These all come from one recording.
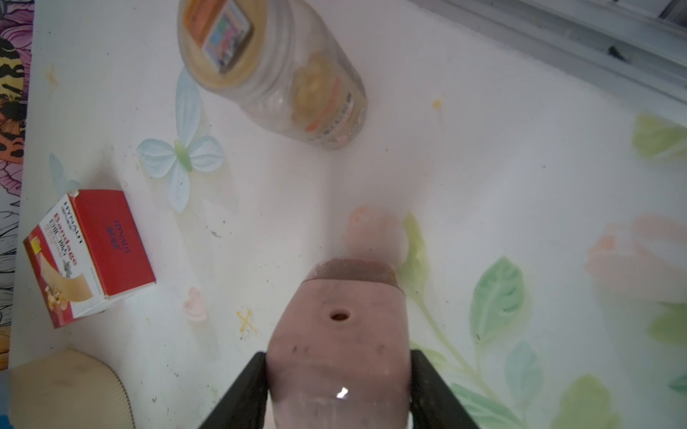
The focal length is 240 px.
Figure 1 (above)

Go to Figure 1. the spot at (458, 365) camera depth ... 0.156 meters
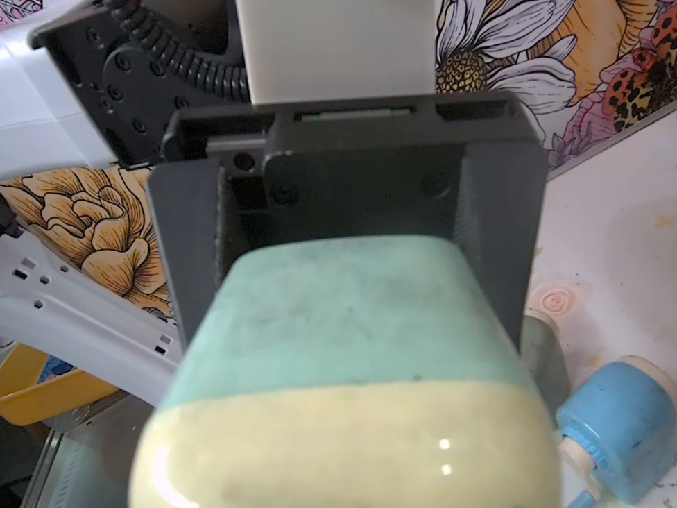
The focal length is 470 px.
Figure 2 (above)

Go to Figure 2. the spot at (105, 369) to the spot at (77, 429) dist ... 0.549 meters
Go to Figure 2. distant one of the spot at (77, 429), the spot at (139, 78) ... The spot at (77, 429)
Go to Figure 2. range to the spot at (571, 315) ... 0.448 meters
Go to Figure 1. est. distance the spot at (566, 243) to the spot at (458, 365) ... 0.092 meters
